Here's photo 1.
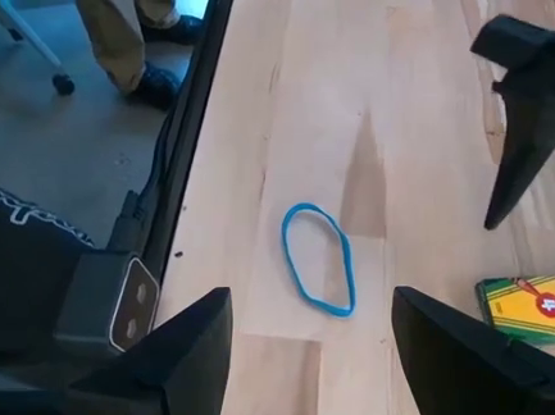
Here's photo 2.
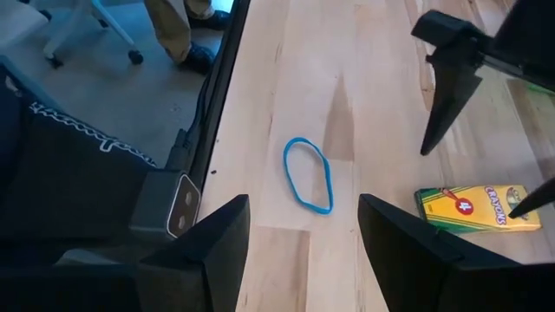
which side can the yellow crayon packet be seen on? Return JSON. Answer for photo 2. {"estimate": "right"}
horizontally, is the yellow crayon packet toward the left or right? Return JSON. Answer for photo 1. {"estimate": "right"}
